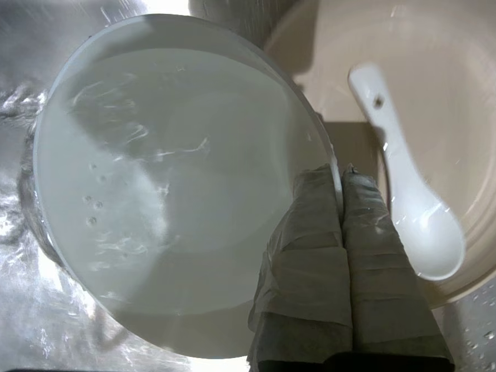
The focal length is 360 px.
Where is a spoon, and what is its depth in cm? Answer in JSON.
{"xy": [405, 189], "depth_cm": 22.9}
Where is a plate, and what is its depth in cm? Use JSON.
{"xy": [494, 111], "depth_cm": 23.3}
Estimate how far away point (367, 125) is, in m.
0.226
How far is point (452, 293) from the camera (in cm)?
23.4
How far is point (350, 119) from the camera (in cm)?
22.4
